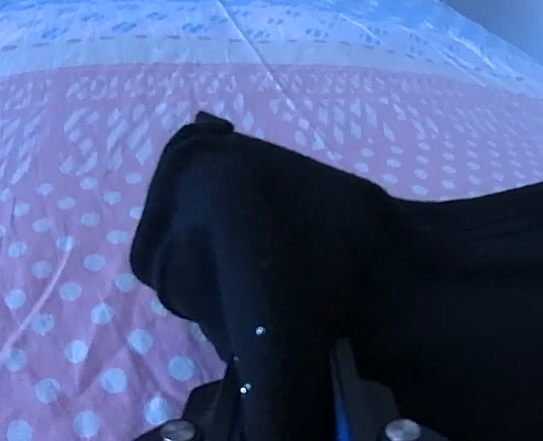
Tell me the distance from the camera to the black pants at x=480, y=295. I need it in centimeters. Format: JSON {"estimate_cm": 15.6}
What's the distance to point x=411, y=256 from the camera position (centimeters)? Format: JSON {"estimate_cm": 16.1}
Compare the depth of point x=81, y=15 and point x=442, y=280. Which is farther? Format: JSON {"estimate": "point x=81, y=15"}
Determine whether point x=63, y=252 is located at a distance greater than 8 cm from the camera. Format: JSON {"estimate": true}
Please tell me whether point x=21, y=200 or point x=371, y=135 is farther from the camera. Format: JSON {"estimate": "point x=371, y=135"}
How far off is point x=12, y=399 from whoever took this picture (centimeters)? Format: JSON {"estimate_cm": 12.1}
